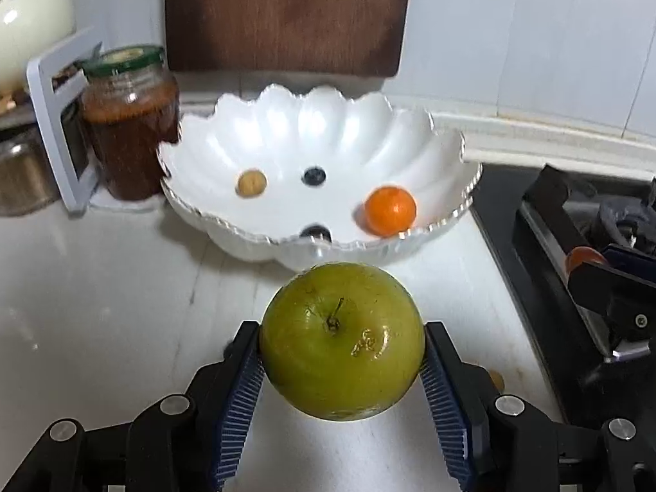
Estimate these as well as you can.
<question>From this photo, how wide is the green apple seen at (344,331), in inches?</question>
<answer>1.8 in</answer>
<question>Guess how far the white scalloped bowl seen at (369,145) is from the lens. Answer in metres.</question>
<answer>0.448 m</answer>
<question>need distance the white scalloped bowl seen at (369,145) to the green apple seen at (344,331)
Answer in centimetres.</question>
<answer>37.2 cm</answer>
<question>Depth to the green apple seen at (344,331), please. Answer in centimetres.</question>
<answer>9.9 cm</answer>
